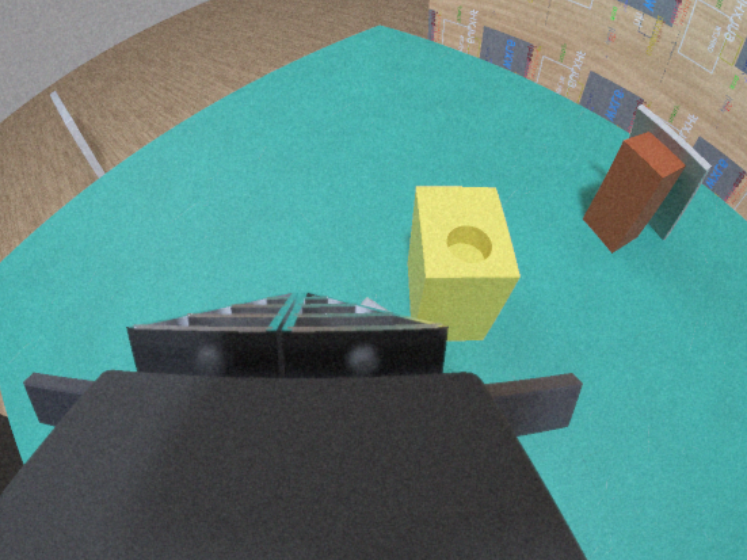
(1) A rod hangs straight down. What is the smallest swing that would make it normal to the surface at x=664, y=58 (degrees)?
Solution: 90 degrees
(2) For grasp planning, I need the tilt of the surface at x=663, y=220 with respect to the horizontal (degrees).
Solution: 73 degrees
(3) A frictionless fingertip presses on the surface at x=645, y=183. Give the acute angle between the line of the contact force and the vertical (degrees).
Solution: 90 degrees
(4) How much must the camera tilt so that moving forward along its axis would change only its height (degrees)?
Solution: 32 degrees
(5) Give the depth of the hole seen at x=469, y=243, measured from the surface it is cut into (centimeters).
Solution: 1.5 centimeters
